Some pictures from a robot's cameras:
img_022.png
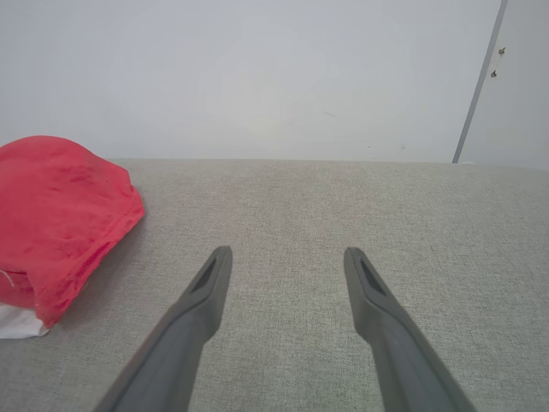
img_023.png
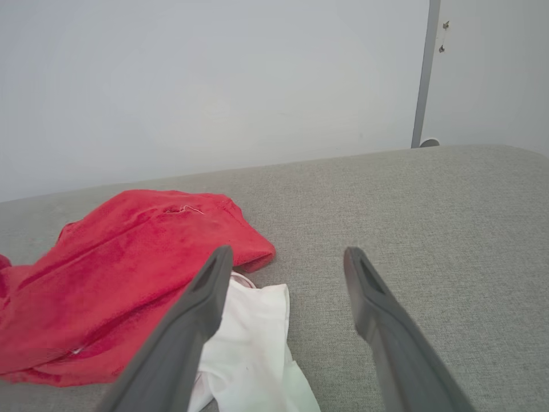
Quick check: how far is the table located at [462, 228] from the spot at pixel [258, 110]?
40.6 cm
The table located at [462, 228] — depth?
25.9 cm
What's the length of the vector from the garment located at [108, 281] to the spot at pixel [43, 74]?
53.3 cm
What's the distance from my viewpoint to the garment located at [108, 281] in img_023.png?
20.6 cm
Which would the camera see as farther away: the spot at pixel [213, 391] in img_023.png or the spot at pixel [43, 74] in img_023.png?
the spot at pixel [43, 74] in img_023.png
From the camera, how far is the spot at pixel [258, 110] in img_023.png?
54.3 cm
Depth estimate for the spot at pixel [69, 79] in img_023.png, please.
52.9 cm
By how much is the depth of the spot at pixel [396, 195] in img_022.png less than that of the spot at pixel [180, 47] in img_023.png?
19.2 cm
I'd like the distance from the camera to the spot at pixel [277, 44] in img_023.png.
47.4 cm
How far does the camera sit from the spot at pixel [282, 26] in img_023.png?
45.9 cm
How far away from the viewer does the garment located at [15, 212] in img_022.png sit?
20.0 cm
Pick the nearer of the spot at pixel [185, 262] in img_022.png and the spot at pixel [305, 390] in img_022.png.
the spot at pixel [305, 390] in img_022.png
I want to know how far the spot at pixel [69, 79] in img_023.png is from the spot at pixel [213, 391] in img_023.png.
60.8 cm
